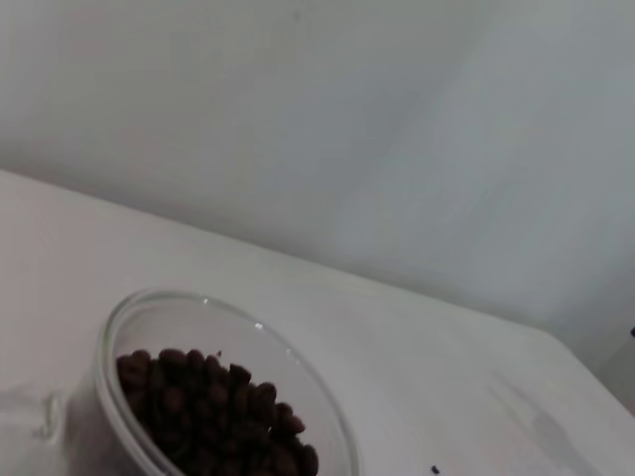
Question: What depth does the camera see pixel (52, 51) at?
A) 69.4 centimeters
B) 31.8 centimeters
Answer: B)

Question: What depth does the camera see pixel (629, 146) at?
A) 43.1 centimeters
B) 29.2 centimeters
C) 63.6 centimeters
Answer: C)

Question: What depth does the camera see pixel (283, 86) at?
A) 24.4 centimeters
B) 15.0 centimeters
C) 39.9 centimeters
Answer: C)

Question: What depth does the camera see pixel (67, 306) at?
A) 28.3 centimeters
B) 112.0 centimeters
C) 222.9 centimeters
D) 56.3 centimeters
Answer: A)

Question: What depth does the camera see pixel (109, 309) at?
A) 30.0 centimeters
B) 42.4 centimeters
Answer: A)

Question: What depth does the camera see pixel (232, 193) at?
A) 23.1 centimeters
B) 43.5 centimeters
Answer: B)

